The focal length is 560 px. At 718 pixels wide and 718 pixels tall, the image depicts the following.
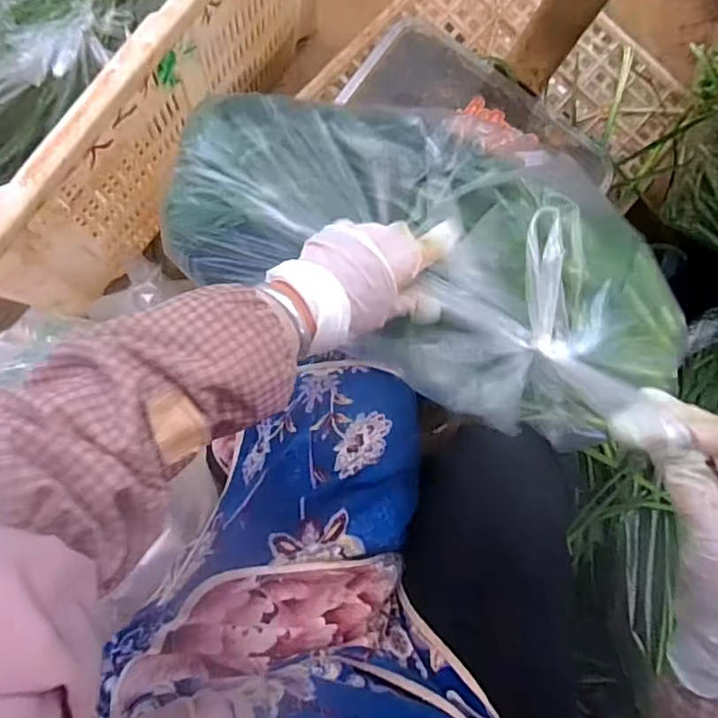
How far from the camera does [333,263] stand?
0.382m

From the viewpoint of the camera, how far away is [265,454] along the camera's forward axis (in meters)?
0.437

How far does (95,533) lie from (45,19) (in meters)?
0.700

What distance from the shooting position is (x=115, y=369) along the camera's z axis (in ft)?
0.901

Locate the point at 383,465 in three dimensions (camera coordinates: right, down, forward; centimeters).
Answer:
(1.9, 8.1, 43.0)

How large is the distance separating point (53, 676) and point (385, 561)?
0.274m

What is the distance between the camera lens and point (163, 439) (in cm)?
29.6

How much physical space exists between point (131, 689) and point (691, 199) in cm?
74.6

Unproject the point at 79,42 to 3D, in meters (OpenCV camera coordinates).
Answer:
(-0.355, -0.402, 0.713)

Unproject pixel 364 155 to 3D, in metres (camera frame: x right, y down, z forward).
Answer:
(0.005, -0.175, 0.484)

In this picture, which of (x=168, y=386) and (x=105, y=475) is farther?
(x=168, y=386)

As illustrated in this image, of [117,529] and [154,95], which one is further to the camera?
[154,95]

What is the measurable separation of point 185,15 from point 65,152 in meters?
0.165

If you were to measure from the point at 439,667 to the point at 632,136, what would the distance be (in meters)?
0.668

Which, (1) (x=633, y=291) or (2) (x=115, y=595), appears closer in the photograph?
(1) (x=633, y=291)

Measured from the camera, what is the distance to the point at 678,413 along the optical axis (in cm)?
31.1

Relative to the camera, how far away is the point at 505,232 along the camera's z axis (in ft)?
1.458

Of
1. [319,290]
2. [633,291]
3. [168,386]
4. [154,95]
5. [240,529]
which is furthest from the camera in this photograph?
[154,95]

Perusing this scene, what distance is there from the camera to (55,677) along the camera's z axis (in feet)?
0.649

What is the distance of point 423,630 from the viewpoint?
1.406 feet

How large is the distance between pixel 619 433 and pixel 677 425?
0.029m

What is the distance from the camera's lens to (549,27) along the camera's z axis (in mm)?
625

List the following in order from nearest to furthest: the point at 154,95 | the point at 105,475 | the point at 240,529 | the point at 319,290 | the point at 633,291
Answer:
the point at 105,475 → the point at 319,290 → the point at 240,529 → the point at 633,291 → the point at 154,95
